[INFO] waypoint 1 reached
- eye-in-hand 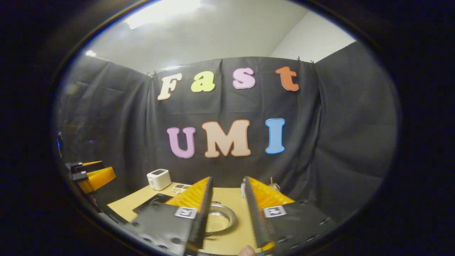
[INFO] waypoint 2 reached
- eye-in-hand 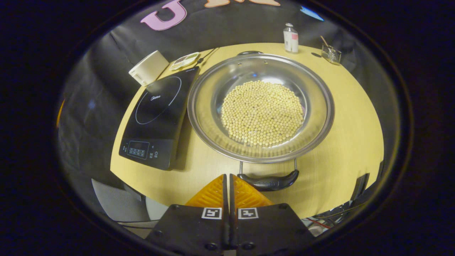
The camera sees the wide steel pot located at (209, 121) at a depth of 9 inches.
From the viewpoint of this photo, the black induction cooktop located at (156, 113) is 10 inches away.
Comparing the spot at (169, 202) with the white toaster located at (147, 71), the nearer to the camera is the spot at (169, 202).
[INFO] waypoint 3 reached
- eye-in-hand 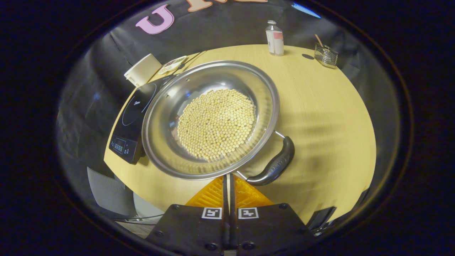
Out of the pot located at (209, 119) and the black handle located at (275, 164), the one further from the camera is the pot.
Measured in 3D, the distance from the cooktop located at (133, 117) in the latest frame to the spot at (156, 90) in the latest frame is 5 inches.
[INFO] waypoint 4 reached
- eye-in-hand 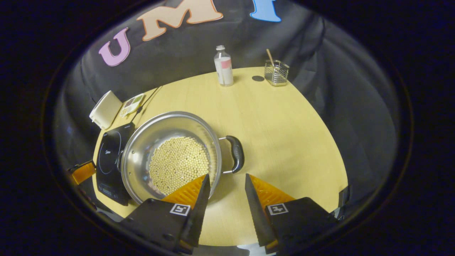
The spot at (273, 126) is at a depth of 12 inches.
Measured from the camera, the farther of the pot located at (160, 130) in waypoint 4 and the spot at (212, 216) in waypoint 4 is the pot located at (160, 130) in waypoint 4.
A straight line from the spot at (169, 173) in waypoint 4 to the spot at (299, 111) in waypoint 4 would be 18 inches long.
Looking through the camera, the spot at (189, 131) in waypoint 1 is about 36 inches away.
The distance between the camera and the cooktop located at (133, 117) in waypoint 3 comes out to 11 inches.
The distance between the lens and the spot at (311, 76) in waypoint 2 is 7 inches.
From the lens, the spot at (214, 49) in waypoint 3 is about 19 inches away.
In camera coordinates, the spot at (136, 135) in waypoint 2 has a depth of 9 inches.
